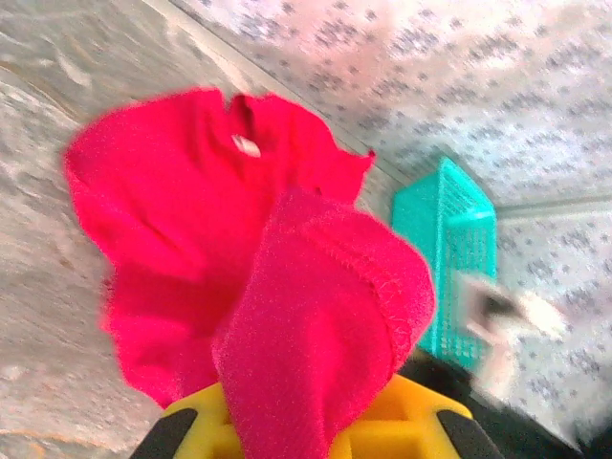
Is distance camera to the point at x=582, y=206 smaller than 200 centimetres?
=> Yes
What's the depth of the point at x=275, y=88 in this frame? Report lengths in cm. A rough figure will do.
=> Approximately 48 centimetres
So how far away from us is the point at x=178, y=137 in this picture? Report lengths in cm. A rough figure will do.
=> Approximately 33 centimetres
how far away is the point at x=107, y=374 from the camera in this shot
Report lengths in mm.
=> Approximately 305 millimetres
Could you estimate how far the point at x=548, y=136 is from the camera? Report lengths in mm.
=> Approximately 557 millimetres
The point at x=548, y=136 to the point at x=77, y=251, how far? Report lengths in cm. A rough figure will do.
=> Approximately 62 centimetres
